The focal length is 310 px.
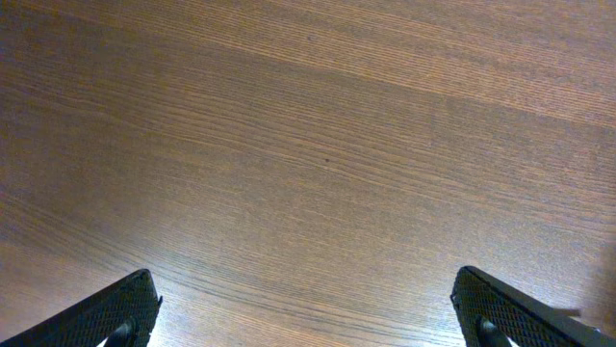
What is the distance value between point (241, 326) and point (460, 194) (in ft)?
0.91

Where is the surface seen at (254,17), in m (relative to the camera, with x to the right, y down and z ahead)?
(-0.058, -0.167, 0.332)

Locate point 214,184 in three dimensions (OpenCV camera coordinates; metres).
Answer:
(-0.104, 0.011, 0.344)

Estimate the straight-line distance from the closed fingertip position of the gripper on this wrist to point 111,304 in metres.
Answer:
0.05

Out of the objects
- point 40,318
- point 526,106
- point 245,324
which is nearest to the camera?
point 526,106

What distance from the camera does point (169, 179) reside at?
13.74 inches

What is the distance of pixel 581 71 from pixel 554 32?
1.83 inches

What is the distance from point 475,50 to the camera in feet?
1.02

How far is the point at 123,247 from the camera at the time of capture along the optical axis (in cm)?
35.8

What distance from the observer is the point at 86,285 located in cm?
36.6

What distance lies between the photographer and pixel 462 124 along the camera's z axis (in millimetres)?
314

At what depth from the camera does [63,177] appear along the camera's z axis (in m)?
0.36

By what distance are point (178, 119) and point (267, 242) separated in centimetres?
16.7

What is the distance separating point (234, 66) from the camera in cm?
33.6

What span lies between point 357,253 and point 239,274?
132 millimetres

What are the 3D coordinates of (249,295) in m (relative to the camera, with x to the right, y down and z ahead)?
(-0.066, 0.134, 0.345)

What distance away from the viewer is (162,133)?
348 millimetres

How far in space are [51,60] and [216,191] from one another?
0.813 feet

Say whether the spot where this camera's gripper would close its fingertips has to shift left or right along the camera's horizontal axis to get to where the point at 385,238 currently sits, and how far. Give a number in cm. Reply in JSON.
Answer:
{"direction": "right", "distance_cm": 8.1}

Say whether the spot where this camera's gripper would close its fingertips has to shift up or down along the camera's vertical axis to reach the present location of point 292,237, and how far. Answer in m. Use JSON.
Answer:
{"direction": "down", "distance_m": 0.034}

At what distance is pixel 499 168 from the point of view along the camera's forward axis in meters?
0.31

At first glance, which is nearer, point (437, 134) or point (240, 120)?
point (437, 134)

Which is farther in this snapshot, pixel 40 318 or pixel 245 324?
pixel 40 318

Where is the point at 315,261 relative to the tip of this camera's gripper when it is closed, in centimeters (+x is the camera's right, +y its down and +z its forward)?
(0.8, 6.0, 24.0)

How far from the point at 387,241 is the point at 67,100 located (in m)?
0.39

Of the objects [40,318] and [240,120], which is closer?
[240,120]

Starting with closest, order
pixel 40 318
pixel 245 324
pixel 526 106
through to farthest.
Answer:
1. pixel 526 106
2. pixel 245 324
3. pixel 40 318
